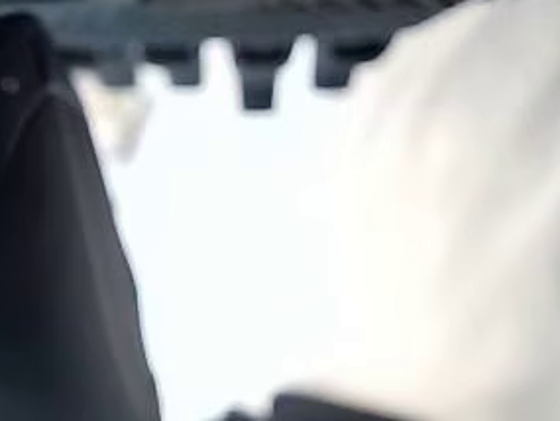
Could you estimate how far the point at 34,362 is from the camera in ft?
0.206

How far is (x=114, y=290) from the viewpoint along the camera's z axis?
0.074 meters

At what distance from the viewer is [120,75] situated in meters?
0.084

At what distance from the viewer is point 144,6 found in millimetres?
65

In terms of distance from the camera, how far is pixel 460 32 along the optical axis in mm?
312

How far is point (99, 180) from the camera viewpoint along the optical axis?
0.072 meters

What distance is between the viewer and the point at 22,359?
0.062 metres

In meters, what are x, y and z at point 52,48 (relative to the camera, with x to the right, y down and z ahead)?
(-0.027, -0.019, 0.066)

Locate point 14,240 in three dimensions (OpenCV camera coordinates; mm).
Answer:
(-28, 3, 59)

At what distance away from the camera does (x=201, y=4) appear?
0.214ft

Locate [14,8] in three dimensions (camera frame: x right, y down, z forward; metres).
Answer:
(-0.029, -0.022, 0.061)

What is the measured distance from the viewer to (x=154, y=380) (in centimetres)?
8.6
